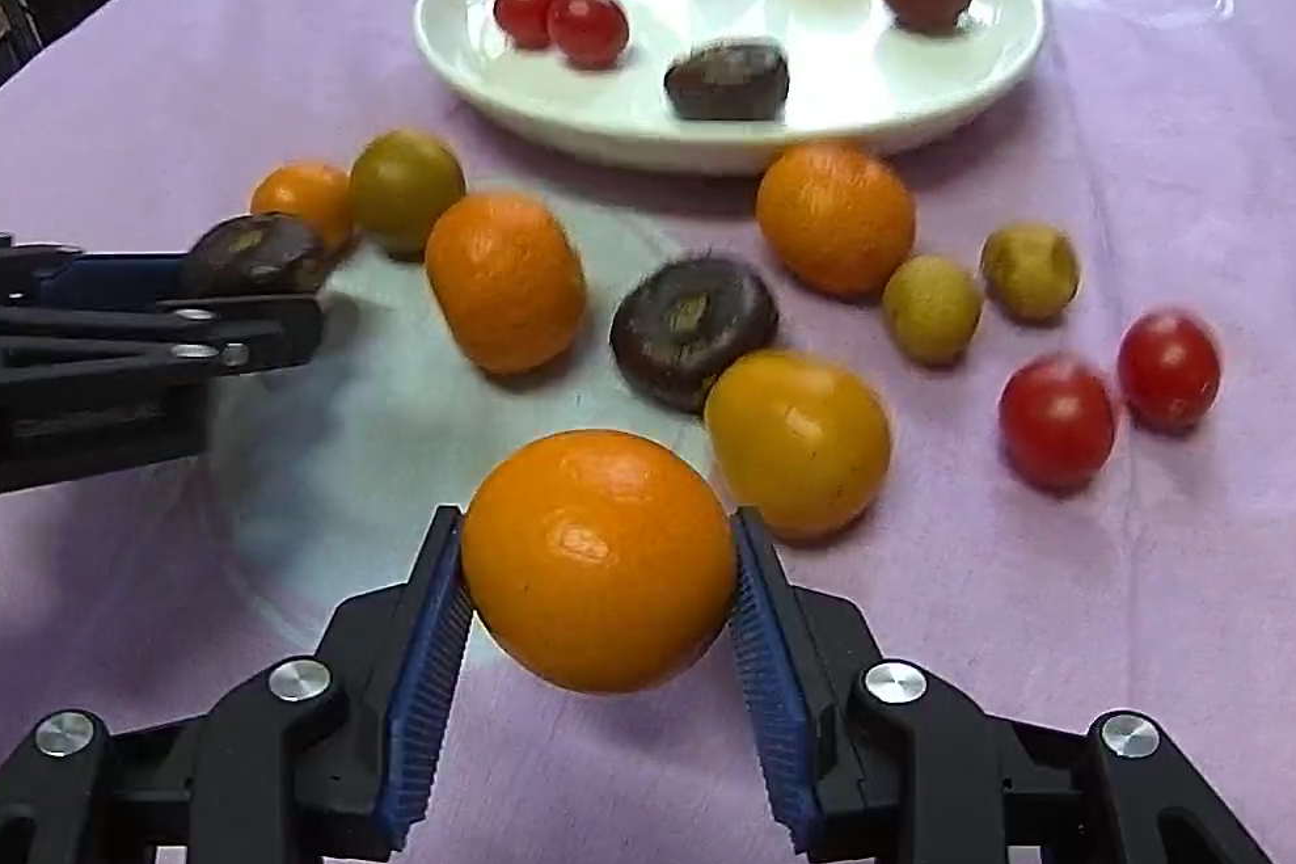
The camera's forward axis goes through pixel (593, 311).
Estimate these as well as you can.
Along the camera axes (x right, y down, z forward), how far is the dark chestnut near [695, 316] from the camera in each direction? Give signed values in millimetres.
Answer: [23, -2, 196]
